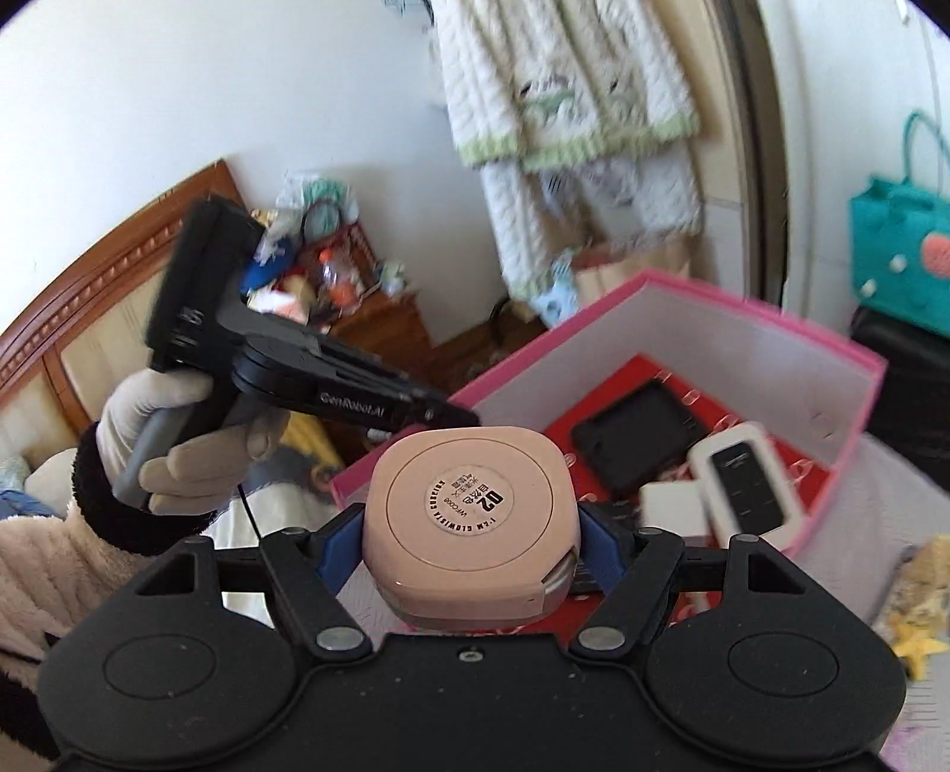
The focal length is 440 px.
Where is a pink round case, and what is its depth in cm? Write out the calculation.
Location: (469, 526)
Opposite edges: (363, 535), (578, 523)
Apparent size = √((578 − 363)² + (535 − 523)²) = 215 px
True size ≈ 5.6 cm
Distance = focal length × true size ÷ apparent size = 440 × 5.6 ÷ 215 = 11.5 cm
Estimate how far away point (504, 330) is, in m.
1.69
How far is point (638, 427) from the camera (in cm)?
30.6
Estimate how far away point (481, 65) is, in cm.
64.5
